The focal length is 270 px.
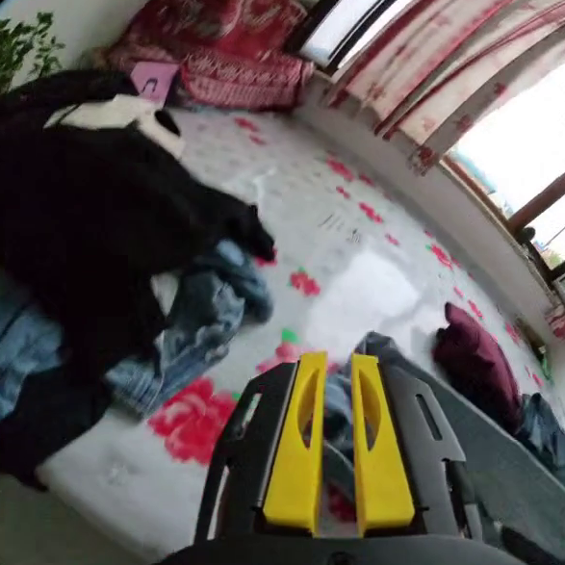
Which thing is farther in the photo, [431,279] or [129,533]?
[431,279]

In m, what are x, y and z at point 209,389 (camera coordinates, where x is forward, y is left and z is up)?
(0.363, 0.109, -0.144)

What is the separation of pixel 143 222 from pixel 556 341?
99.92 inches

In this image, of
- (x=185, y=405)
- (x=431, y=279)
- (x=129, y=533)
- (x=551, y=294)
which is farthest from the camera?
(x=551, y=294)

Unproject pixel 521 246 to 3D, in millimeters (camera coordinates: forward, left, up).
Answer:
(1449, -1627, 371)

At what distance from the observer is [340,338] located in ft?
1.803

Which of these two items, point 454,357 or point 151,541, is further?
point 454,357

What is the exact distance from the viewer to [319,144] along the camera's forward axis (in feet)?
4.954

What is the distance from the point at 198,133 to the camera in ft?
3.145

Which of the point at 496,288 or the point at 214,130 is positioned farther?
the point at 496,288

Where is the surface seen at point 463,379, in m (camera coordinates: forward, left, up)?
(0.619, -0.513, -0.258)

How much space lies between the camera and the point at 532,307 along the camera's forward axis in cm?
142.8

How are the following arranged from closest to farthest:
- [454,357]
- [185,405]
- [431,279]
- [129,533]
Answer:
1. [129,533]
2. [185,405]
3. [454,357]
4. [431,279]

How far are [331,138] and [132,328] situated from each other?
1.738m

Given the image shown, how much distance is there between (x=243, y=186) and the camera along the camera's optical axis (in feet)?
2.640

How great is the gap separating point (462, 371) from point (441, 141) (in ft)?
4.141

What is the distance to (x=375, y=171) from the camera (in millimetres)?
1627

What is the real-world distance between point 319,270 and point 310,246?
89 mm

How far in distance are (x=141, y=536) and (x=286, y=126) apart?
1.738 meters

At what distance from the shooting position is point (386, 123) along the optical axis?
4.593ft

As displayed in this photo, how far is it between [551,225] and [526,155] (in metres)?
0.578

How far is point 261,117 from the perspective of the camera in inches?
55.86

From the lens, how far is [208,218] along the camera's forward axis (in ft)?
1.154
